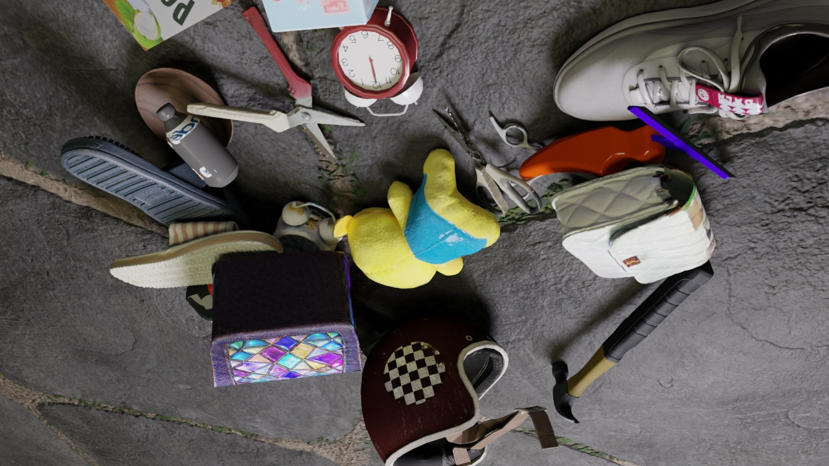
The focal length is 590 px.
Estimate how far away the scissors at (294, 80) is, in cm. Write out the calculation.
Edge pixels: (187, 105), (364, 124)
Actual size parallel to the image plane ≈ 20.0 cm
Apparent size = √((364 - 187)² + (124 - 105)²) = 178 px
Depth = focal length × actual size / apparent size = 590 × 20.0 / 178 = 66.3 cm
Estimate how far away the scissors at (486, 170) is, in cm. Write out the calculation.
Edge pixels: (432, 109), (536, 213)
Actual size parallel to the image plane ≈ 17.0 cm
Apparent size = √((536 - 432)² + (213 - 109)²) = 147 px
Depth = focal length × actual size / apparent size = 590 × 17.0 / 147 = 68.2 cm
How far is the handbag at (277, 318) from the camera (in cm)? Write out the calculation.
Edge pixels: (211, 328), (355, 329)
Actual size parallel to the image plane ≈ 19.7 cm
Apparent size = √((355 - 211)² + (329 - 328)²) = 144 px
Depth = focal length × actual size / apparent size = 590 × 19.7 / 144 = 80.7 cm
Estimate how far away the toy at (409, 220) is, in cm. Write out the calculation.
Edge pixels: (335, 236), (449, 152)
Actual size parallel to the image plane ≈ 18.0 cm
Apparent size = √((449 - 335)² + (236 - 152)²) = 142 px
Depth = focal length × actual size / apparent size = 590 × 18.0 / 142 = 74.8 cm
